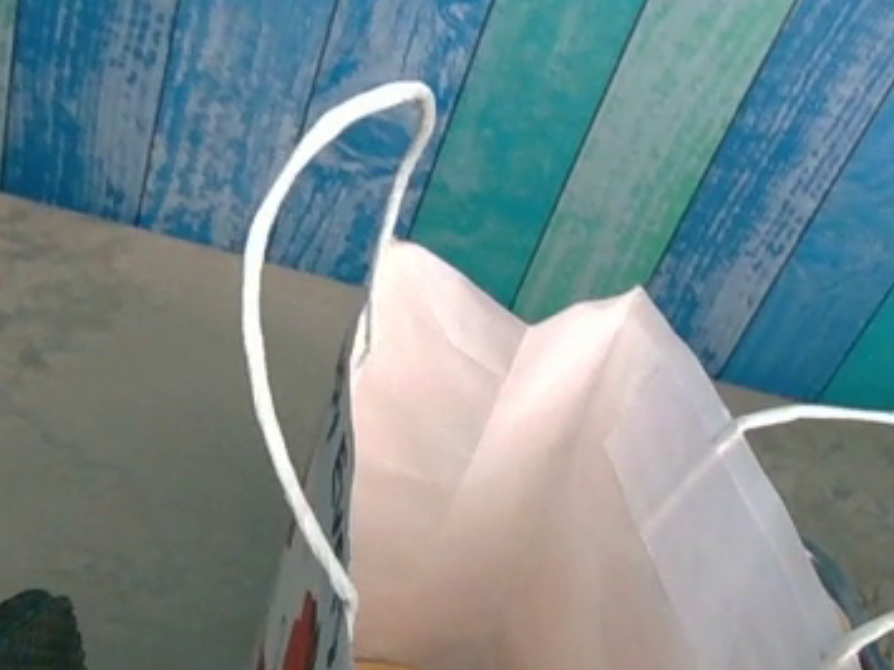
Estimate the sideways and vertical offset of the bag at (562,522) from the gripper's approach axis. 14 mm to the right, 171 mm down
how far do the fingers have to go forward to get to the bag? Approx. 221 mm
